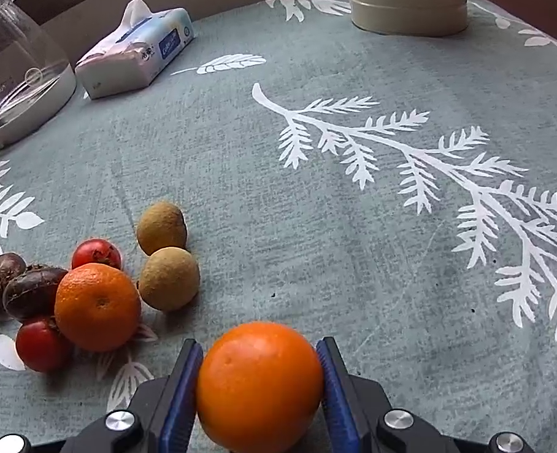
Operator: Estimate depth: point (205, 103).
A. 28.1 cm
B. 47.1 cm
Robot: A
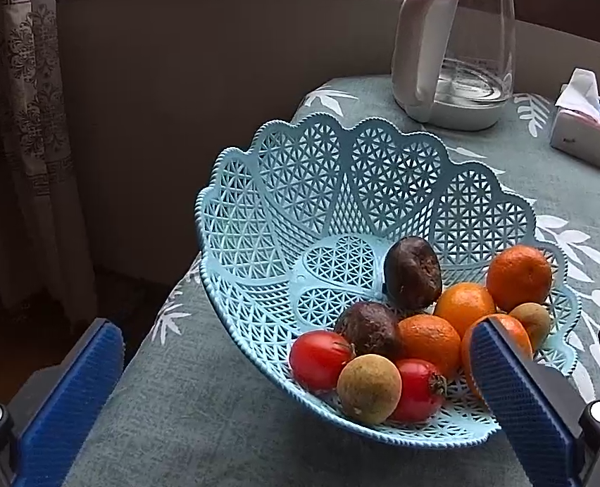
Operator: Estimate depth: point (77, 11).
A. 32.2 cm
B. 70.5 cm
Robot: B
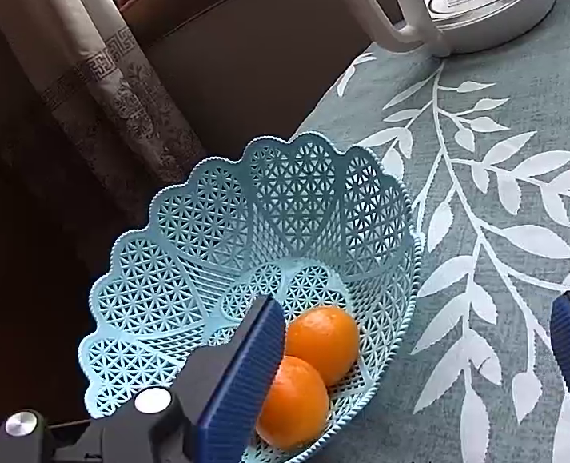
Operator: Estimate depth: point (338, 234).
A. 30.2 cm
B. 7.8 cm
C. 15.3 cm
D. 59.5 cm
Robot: A
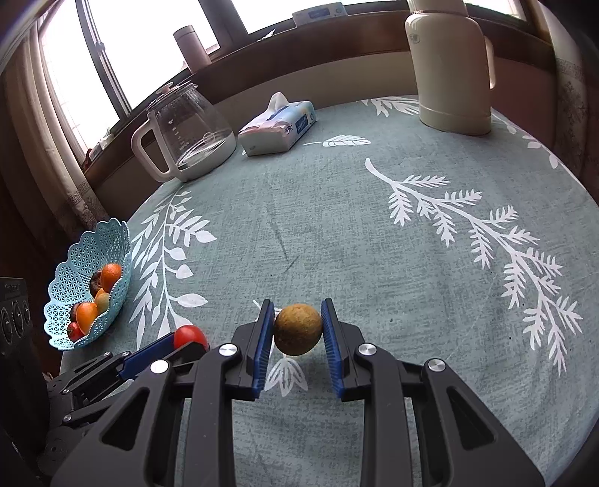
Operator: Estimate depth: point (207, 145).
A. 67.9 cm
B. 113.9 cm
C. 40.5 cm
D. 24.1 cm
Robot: C
